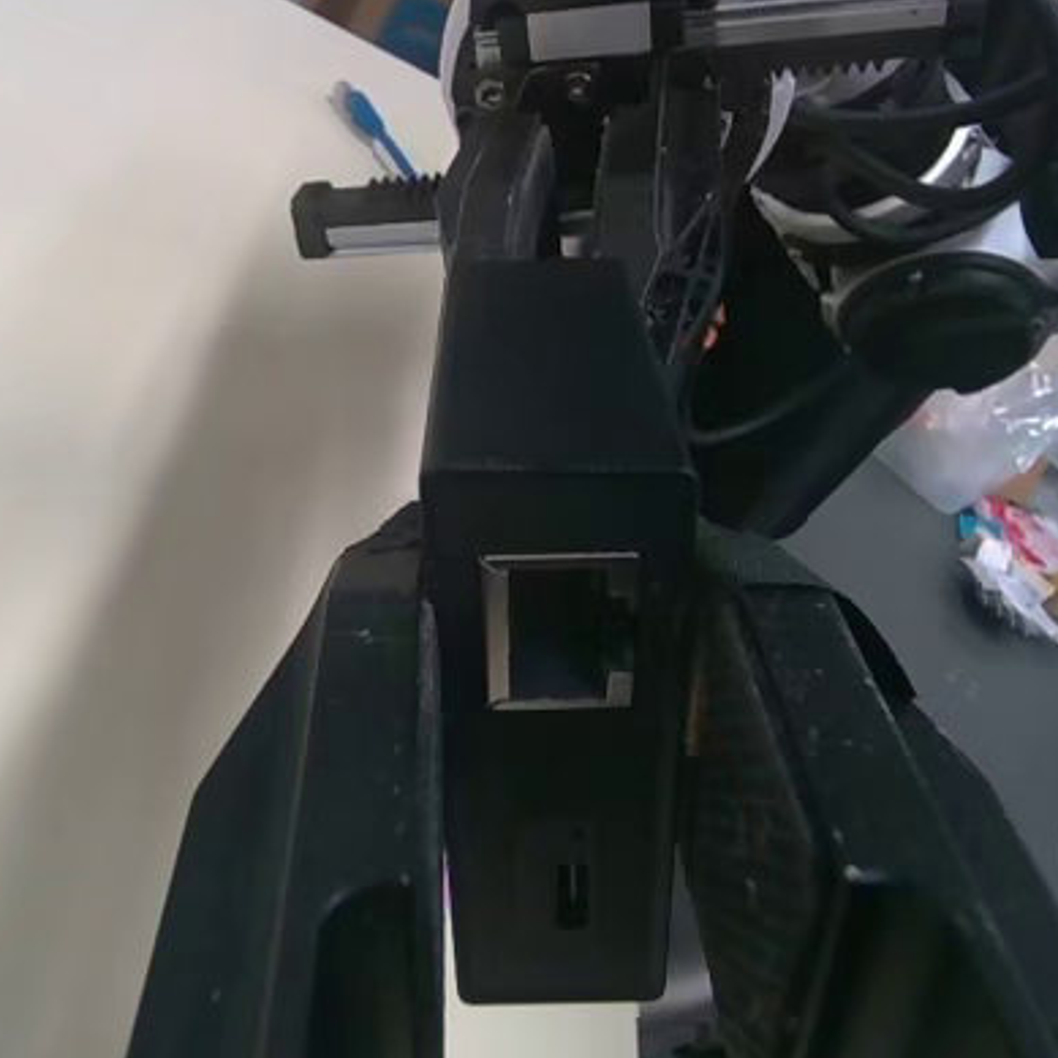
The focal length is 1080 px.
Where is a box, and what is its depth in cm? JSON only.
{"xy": [556, 618], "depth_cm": 8.0}
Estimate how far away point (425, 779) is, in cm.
6.2
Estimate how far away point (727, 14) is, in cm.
16.6
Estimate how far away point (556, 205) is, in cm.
15.8
